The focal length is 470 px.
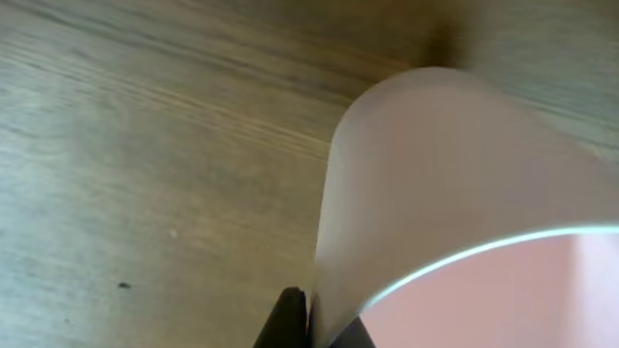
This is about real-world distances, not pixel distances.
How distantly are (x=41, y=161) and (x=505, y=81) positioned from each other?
0.631ft

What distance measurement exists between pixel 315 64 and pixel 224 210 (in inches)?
3.14

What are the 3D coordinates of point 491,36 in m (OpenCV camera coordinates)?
(0.062, -0.047, 0.155)

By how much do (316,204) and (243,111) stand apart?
5.1 centimetres

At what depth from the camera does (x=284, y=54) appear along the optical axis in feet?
0.546

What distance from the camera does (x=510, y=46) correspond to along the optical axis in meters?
0.156

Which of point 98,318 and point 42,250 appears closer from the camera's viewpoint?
point 42,250

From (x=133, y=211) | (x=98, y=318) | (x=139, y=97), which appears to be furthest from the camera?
(x=98, y=318)

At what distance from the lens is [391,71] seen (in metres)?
0.165

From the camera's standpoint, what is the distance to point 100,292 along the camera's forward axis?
248 millimetres

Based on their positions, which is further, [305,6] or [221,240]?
[221,240]

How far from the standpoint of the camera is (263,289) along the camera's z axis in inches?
9.22

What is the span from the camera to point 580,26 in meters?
0.150

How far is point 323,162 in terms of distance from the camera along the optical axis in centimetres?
19.0

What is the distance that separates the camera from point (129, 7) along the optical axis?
16.3cm

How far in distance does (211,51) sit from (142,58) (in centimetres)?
2.7

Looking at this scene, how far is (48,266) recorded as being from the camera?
0.241 m

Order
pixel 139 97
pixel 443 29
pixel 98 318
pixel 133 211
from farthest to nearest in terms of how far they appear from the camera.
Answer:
pixel 98 318, pixel 133 211, pixel 139 97, pixel 443 29

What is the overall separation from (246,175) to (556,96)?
0.123m

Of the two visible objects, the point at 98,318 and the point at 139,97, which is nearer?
the point at 139,97

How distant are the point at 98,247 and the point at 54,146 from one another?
0.056 m

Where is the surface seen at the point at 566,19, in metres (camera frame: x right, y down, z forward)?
(0.085, -0.051, 0.149)

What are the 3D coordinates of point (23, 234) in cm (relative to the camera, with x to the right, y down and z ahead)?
(-13.8, 2.9, 23.0)
